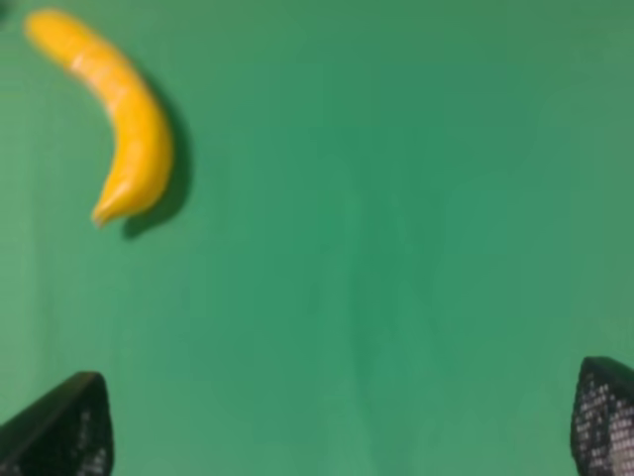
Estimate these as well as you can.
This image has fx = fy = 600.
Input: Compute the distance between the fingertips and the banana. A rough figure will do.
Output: The gap is 31 centimetres.
